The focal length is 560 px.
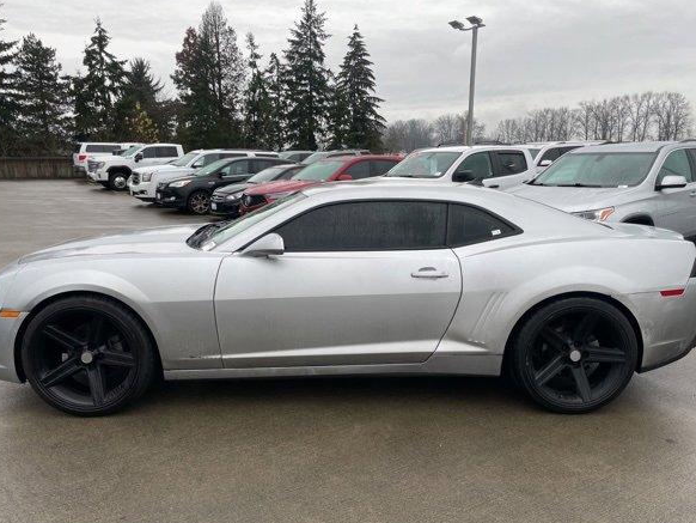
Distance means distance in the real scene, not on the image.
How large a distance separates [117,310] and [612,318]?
300 cm

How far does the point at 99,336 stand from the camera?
135 inches

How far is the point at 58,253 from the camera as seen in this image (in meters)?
3.65

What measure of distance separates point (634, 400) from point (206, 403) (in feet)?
9.32

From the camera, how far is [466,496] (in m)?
2.67

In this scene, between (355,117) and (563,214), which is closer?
(563,214)

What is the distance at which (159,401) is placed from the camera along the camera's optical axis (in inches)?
145

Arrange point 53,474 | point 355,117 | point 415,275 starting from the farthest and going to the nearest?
point 355,117, point 415,275, point 53,474

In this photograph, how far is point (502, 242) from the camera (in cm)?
351

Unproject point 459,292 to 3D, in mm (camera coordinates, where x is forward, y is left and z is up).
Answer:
(3386, -678, -188)

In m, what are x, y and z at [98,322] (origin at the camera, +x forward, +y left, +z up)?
(3.40, 1.51, -0.37)

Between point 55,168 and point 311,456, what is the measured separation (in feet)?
126

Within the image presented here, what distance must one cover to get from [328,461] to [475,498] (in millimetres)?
785

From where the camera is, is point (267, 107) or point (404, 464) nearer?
point (404, 464)

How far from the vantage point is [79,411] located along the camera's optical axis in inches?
134

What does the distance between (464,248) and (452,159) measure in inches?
272

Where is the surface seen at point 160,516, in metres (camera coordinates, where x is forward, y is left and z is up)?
(2.52, 0.84, -1.15)

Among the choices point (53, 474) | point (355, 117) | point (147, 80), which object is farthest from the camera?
point (147, 80)

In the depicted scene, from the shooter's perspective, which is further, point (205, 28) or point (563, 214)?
point (205, 28)

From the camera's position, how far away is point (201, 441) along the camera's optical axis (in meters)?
3.19

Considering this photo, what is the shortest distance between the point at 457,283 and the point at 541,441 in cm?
102

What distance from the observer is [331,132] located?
45261 millimetres

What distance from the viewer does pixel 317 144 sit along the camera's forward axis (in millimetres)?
46329
